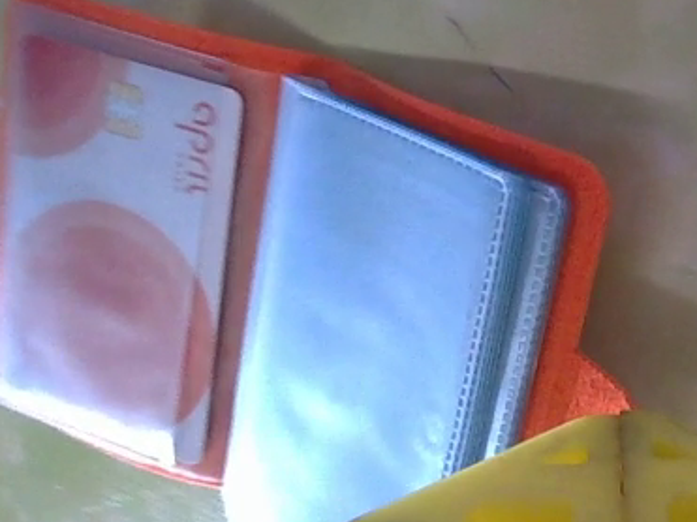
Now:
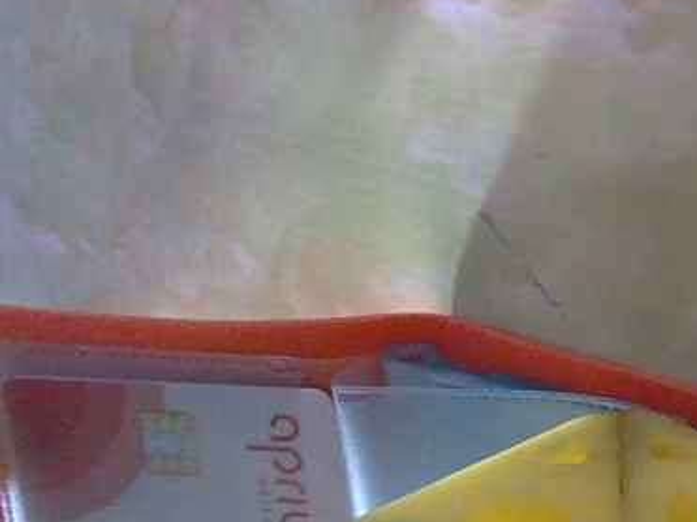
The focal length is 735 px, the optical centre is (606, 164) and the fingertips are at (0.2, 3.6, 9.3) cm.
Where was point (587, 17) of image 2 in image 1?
out of view
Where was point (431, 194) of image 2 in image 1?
[407, 8]
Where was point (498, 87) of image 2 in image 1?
out of view
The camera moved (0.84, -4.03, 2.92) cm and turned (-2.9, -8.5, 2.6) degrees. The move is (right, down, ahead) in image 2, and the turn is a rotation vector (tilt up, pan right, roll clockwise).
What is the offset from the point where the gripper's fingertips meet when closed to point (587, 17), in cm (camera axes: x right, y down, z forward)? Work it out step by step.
In image 1: out of view, so can't triangulate
Depth: about 9.4 cm
Right of the camera = (x - centre x) * depth / focal length = (587 - 606) * 9.4 / 735 = -0.2 cm
Down from the camera = (y - centre y) * depth / focal length = (17 - 164) * 9.4 / 735 = -1.9 cm
Offset = (right, down, depth) - fingertips = (-0.2, -1.9, 9.4) - (0.2, 3.6, 9.3) = (-0.4, -5.5, 0.1) cm
Between the fingers? no
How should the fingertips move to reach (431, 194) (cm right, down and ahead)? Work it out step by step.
In image 1: (407, 8)
Lens distortion: small
Without the rotation = (407, 8) rotated by (2.9, 8.5, -2.6) degrees = (511, -20)
Shift in y = -20 - 194 = -214 px
Pixels from centre = -20 - 164 = -184 px
Depth = (focal length * move down - pixels from centre * move ahead) / shift = (735 * (-4.03) - (-184) * 2.92) / (-214) = (-2962.05 - (-537.28)) / (-214) = -2424.77 / (-214) = 11.3 cm
Right of the camera = (x - centre x) * depth / focal length = (431 - 606) * 11.3 / 735 = -2.7 cm
Down from the camera = (y - centre y) * depth / focal length = (194 - 164) * 11.3 / 735 = 0.5 cm
Offset = (right, down, depth) - fingertips = (-2.7, 0.5, 11.3) - (0.2, 3.6, 9.3) = (-2.9, -3.1, 2.0) cm
Between the fingers? no
